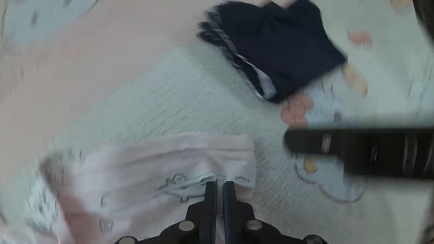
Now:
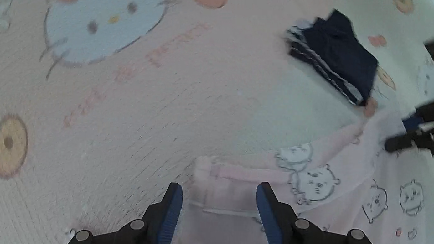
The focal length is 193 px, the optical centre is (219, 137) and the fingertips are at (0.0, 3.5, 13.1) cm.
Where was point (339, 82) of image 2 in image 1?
[247, 69]
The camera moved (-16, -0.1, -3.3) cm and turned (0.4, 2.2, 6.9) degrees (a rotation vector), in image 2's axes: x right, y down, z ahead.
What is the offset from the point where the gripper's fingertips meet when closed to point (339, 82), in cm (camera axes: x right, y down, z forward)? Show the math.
In image 1: (247, 69)
Lens distortion: too large to triangulate
Depth by eye ≈ 20.7 cm
Right of the camera ≈ 15.6 cm
Down from the camera ≈ -7.1 cm
From the fingertips = (right, down, depth) - fingertips = (15.6, -7.1, 20.7) - (0.0, 3.5, 13.1) = (15.6, -10.6, 7.6) cm
Between the fingers? no
